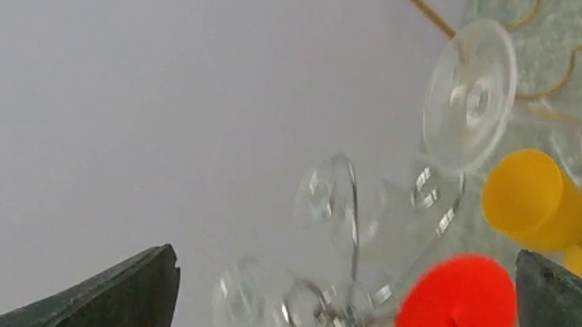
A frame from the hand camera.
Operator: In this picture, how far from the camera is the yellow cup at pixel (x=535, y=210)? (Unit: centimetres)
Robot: 54.0 cm
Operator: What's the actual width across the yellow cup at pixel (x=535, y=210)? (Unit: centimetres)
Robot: 10.1 cm
